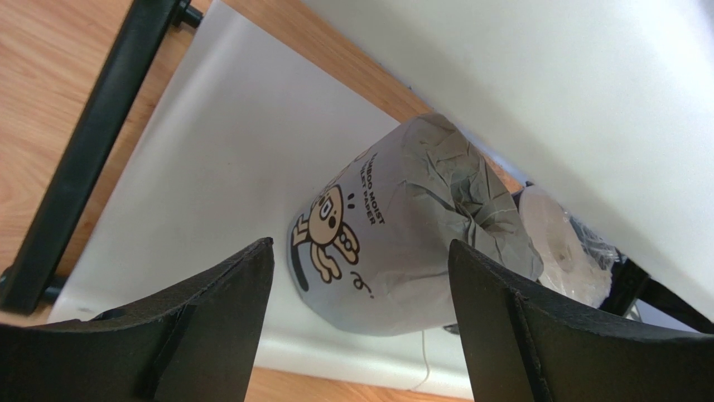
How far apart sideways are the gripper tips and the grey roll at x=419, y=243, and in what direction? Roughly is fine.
Looks like 3 centimetres to the right.
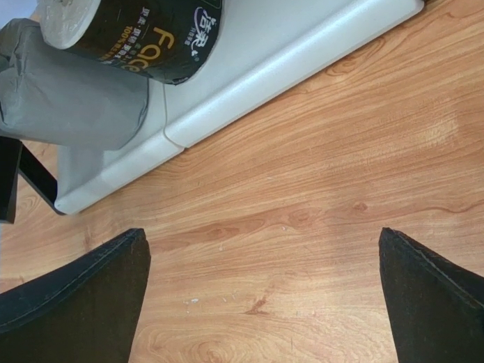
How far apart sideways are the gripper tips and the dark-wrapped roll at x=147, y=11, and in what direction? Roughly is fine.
Looks like 8 centimetres to the left.
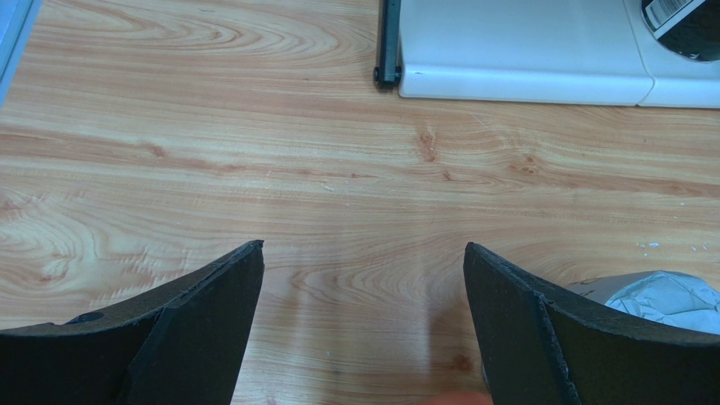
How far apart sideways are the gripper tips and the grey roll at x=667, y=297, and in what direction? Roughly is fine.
Looks like 14 centimetres to the right.
